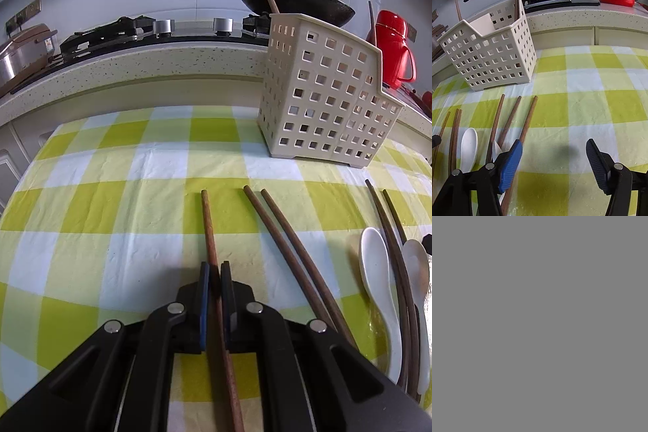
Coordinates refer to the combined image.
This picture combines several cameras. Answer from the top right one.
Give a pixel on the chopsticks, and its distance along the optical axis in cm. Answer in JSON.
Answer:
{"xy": [526, 121], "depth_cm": 16.7}

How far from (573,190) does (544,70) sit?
0.205 meters

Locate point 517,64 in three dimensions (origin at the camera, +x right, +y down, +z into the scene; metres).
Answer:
(-0.036, -0.069, 0.188)

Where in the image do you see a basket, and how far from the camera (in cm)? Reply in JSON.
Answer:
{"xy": [489, 59], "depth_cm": 17.9}

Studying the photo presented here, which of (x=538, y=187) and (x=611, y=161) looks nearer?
(x=611, y=161)

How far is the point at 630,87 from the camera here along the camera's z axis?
0.524ft

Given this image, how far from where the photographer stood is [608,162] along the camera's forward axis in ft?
0.238

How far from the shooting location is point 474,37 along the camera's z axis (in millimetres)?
145

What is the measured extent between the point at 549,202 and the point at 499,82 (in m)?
0.207

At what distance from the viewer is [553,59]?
249 mm

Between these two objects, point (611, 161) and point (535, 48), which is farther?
point (535, 48)

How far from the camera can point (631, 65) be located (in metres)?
0.187

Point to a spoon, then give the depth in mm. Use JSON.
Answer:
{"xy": [468, 145], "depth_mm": 155}

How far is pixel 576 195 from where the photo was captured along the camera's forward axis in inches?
3.92

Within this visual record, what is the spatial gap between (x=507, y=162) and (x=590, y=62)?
0.220 meters

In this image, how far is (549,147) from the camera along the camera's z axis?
140 mm

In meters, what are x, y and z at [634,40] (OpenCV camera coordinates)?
(0.229, -0.173, 0.209)

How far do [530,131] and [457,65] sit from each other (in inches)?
7.42

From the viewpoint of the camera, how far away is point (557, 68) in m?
0.226

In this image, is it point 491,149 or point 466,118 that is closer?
point 491,149
